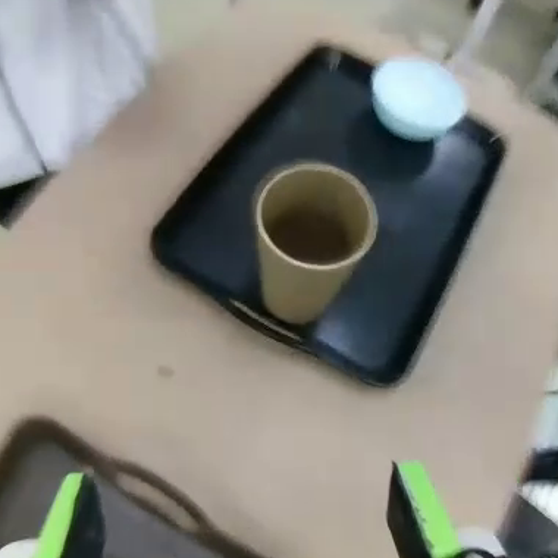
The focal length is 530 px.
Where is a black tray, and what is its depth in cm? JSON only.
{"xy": [429, 187], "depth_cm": 60.5}
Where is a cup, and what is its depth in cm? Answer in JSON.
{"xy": [314, 212], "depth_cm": 44.6}
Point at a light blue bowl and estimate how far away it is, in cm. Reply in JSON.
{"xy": [419, 102], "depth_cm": 58.8}
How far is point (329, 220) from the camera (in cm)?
44.9
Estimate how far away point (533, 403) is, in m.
0.53
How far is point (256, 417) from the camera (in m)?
0.49
